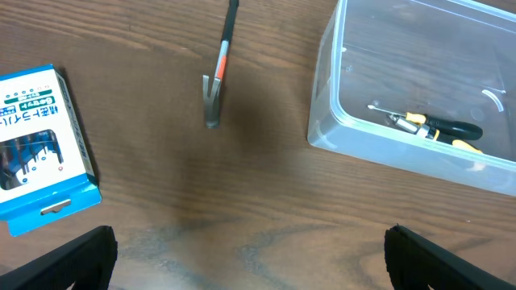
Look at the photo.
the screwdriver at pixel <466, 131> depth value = 32.5 cm
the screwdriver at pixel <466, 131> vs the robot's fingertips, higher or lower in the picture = higher
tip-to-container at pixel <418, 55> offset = right by 22.9 cm, then up by 2.3 cm, then forward by 32.3 cm
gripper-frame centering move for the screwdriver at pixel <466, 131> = right by 26.0 cm, then down by 5.6 cm
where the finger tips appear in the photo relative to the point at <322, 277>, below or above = above
